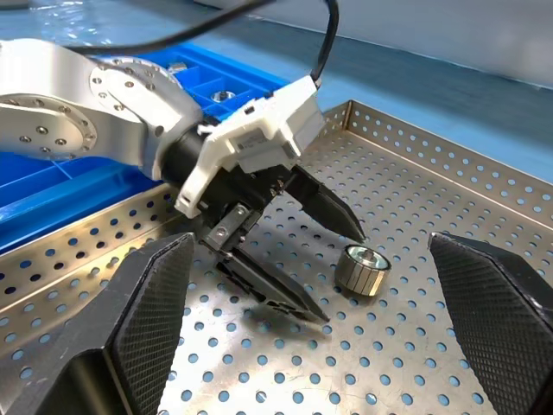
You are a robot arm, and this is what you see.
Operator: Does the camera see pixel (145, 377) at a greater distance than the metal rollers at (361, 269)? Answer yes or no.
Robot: no
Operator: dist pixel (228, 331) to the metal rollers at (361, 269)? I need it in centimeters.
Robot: 9.5 cm
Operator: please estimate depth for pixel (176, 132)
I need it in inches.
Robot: 8.0 in
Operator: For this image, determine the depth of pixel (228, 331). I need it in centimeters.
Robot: 21.1 cm
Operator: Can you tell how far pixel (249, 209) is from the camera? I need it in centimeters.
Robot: 19.8 cm
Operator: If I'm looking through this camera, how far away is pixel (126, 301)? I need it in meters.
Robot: 0.064 m
